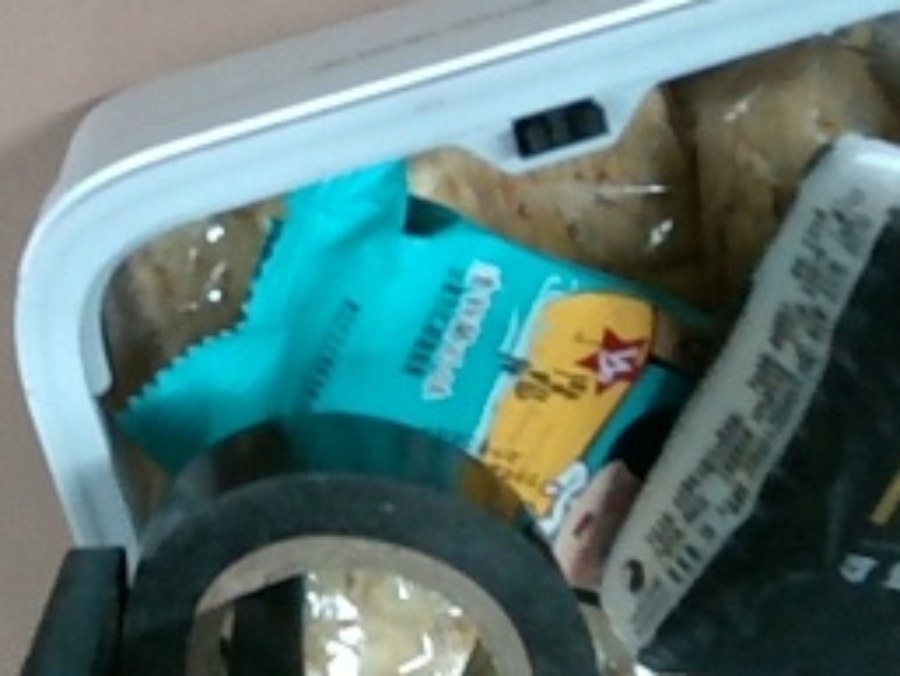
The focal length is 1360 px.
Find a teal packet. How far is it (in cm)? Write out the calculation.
Pixel: (397, 313)
Edge pixels: (250, 300), (634, 489)
Size in the image = √((634 - 250)² + (489 - 300)²) = 428 px
Physical size ≈ 6.0 cm
Distance = focal length × physical size / size in the image = 1360 × 6.0 / 428 = 19.1 cm
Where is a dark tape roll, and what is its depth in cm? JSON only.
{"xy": [302, 495], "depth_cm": 14.4}
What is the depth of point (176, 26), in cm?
28.5
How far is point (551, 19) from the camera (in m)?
0.173
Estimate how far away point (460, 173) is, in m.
0.188
